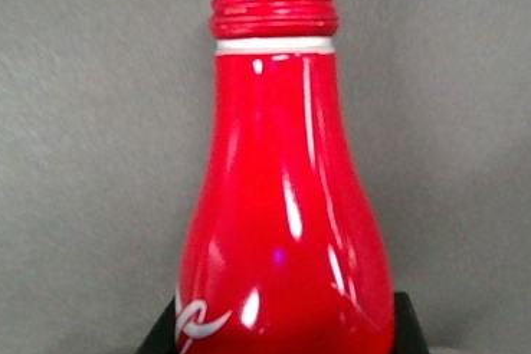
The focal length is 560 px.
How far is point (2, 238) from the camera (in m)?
0.158
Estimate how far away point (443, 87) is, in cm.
15.7
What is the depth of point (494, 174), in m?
0.161
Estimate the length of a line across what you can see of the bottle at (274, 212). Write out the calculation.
True size ≈ 3.9 cm
Opposite edges: (194, 212), (371, 212)
Size in the image = 371 - 194 = 177 px
